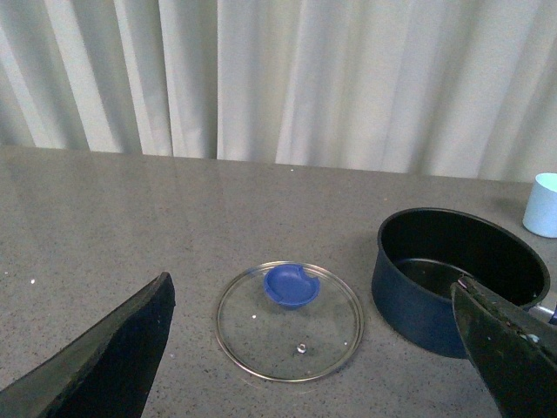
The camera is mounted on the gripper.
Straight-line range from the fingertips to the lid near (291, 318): 31.2 centimetres.
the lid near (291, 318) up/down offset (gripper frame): Down 23.2 centimetres.
